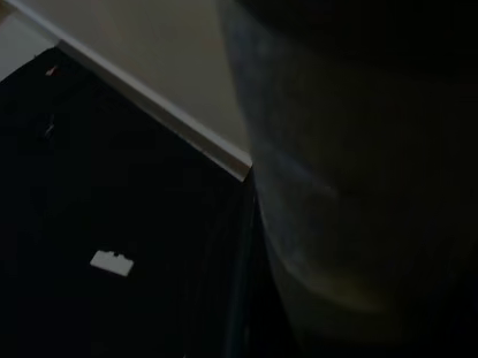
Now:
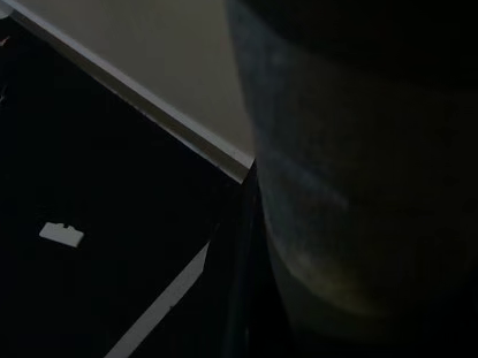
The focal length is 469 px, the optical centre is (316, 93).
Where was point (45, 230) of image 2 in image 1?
[96, 259]
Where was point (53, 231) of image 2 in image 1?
[104, 260]
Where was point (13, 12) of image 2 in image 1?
[59, 41]
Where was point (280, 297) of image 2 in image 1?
on the gripper
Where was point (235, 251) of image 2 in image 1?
on the gripper
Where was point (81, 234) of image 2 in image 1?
[131, 262]
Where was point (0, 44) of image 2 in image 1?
[48, 73]
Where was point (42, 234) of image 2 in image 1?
[92, 262]
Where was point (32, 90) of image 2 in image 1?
[79, 118]
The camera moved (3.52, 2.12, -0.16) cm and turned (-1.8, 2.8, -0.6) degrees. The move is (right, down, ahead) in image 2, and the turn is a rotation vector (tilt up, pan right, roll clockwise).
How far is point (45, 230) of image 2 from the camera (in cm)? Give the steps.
In image 1: (96, 259)
Lens distortion: small
With the camera's turn undone = (96, 259) rotated by (1.8, -2.8, 0.6) degrees = (68, 244)
Shift in x = 68 - 45 = 23 px
Pixels from centre = 68 - 316 = -248 px
Depth = (focal length * move right - pixels from centre * move ahead) / shift = (469 * 3.52 - (-248) * (-0.16)) / 23 = (1650.88 - 39.68) / 23 = 1611.2 / 23 = 70.1 cm
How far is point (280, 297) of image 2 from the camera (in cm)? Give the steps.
In image 1: it moves with the camera, so can't triangulate
Depth ~ 6.7 cm
